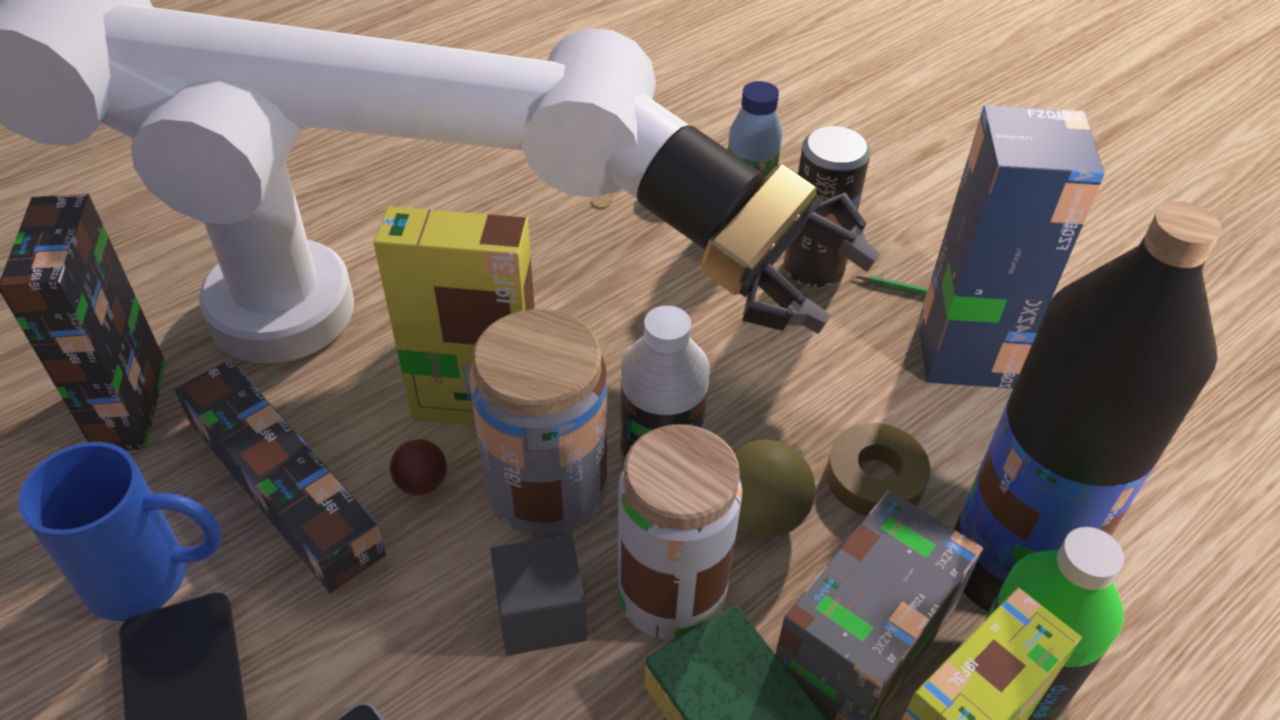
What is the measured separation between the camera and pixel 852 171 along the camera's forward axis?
837mm

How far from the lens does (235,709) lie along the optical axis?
0.67 m

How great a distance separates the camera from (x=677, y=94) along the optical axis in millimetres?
1117

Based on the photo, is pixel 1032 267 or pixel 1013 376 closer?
pixel 1032 267

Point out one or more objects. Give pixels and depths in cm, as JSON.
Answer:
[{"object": "jar", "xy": [676, 529], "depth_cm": 61.5}, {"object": "box", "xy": [282, 475], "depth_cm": 74.4}]

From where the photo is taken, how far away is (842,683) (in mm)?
636

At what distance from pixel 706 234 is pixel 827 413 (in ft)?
0.56

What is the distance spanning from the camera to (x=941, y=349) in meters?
0.83

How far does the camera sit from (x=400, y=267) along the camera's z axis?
2.325 feet

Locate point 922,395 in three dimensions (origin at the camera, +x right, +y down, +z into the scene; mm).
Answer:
(221, 28, 856)

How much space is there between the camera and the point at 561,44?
0.84m

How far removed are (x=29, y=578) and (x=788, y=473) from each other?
0.51 meters

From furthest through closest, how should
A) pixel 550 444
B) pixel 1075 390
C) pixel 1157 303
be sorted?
pixel 550 444, pixel 1075 390, pixel 1157 303

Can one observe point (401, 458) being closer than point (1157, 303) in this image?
No

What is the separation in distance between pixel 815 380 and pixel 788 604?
20.1cm

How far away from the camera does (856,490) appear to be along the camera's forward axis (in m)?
0.77

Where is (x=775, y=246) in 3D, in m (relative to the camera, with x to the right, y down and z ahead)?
(0.099, -0.083, 0.801)

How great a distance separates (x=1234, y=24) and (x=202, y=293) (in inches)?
44.11
